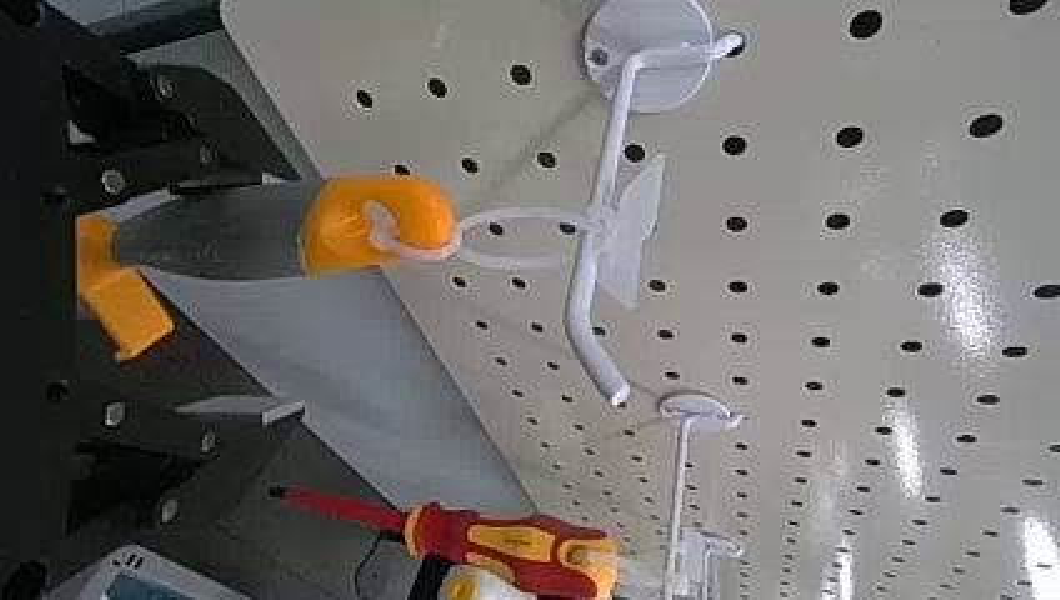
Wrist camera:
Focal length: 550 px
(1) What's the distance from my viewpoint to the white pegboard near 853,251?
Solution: Estimated at 16.8 centimetres.
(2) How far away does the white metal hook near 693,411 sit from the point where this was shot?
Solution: Depth: 25.7 centimetres.
